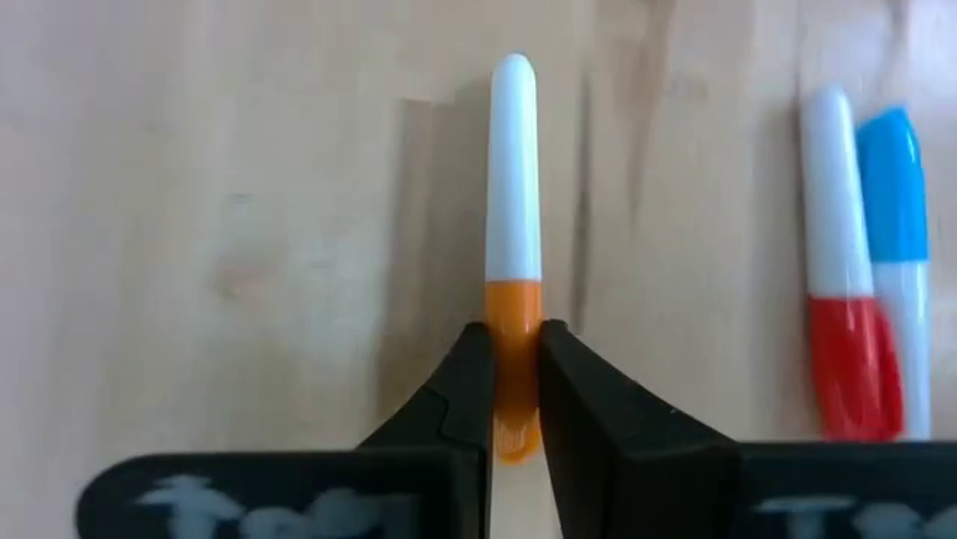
width of the orange-capped marker @ (513, 232) in scene (centimetres):
1.1
the orange-capped marker @ (513, 232) major axis length (centimetres):
8.8
length of the blue cap @ (888, 150) (centimetres):
3.5
